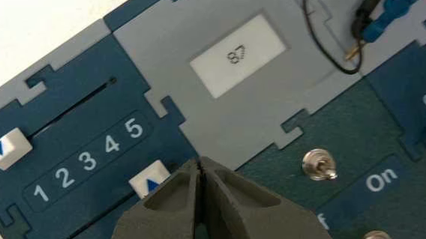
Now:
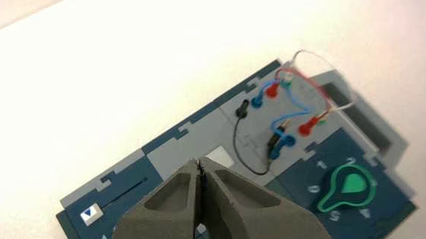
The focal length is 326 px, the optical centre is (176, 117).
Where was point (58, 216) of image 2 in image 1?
out of view
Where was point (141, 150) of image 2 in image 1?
[103, 24]
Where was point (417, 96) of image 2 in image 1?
out of view
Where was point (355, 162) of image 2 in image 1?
out of view
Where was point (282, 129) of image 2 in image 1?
out of view
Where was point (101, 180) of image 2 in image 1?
[27, 82]
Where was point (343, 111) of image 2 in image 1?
out of view
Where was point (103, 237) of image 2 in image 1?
[38, 190]
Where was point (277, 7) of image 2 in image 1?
out of view
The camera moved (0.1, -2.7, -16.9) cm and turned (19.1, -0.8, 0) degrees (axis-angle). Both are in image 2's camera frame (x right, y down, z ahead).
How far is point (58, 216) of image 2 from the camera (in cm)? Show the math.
Same point in image 1: out of view, so can't triangulate
Depth by eye ≈ 32.5 cm
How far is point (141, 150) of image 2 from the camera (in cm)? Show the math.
Same point in image 1: (103, 24)
Lens distortion: small
With the camera's turn undone = (103, 24) rotated by (-19.1, 0.8, 0) degrees = (110, 135)
Parallax in x = 110 - 141 = -31 px
Pixels from centre = 110 - 176 = -66 px
Depth = (focal length * move right - pixels from centre * move ahead) / parallax = (326 * 0.1 - (-66) * (-16.9)) / (-31) = (32.6 - 1115.4) / (-31) = -1082.8 / (-31) = 34.9 cm
